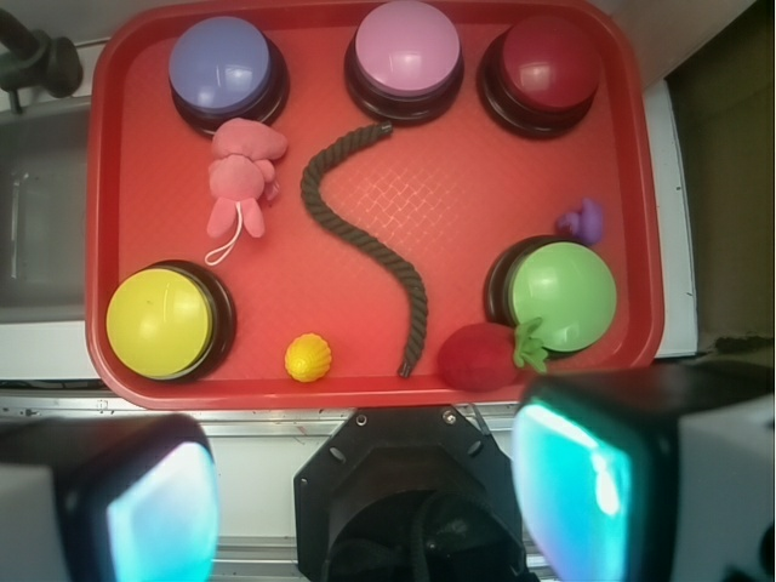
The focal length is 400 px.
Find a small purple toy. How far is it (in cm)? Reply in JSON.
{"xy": [581, 220], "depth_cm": 26.8}
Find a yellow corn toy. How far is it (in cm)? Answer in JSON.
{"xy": [308, 359], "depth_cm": 25.5}
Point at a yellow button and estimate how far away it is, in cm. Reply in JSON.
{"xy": [157, 321], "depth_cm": 25.0}
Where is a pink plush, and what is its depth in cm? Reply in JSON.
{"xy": [241, 175], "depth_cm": 25.6}
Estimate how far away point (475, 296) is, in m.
0.289
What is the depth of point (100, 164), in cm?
27.9
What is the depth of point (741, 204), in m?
0.252
